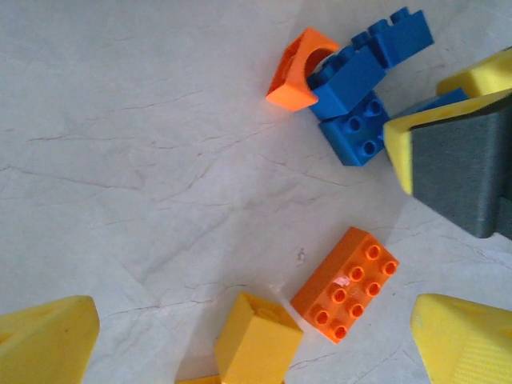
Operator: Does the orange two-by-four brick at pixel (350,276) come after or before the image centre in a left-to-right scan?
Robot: after
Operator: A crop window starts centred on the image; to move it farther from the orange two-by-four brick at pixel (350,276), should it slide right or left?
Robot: left
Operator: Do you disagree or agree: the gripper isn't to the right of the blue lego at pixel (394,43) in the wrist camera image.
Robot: agree
